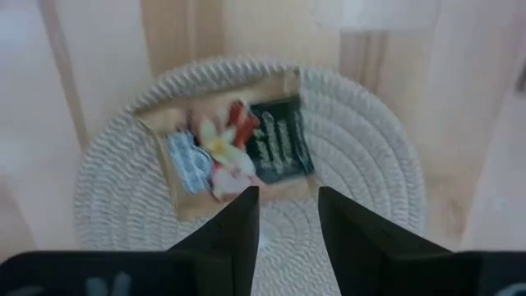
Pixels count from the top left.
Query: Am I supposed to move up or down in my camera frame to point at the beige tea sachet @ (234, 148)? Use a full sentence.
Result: For the jaws to point directly at the beige tea sachet @ (234, 148), the camera frame direction is up.
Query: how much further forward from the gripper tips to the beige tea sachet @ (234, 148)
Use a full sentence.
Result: The approach-axis offset between the TCP and the beige tea sachet @ (234, 148) is 21mm.
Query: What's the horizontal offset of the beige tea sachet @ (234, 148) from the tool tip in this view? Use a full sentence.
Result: The left/right displacement of the beige tea sachet @ (234, 148) relative to the tool tip is 24mm left.
